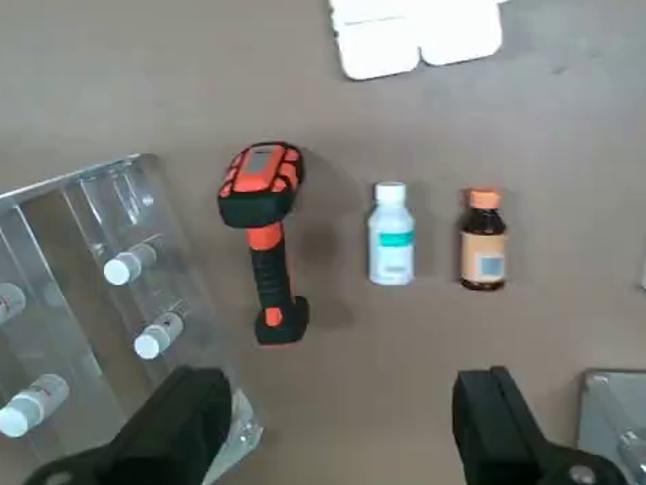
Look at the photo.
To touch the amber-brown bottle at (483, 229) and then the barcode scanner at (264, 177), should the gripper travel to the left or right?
left

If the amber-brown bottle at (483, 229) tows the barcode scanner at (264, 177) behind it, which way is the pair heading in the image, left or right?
right

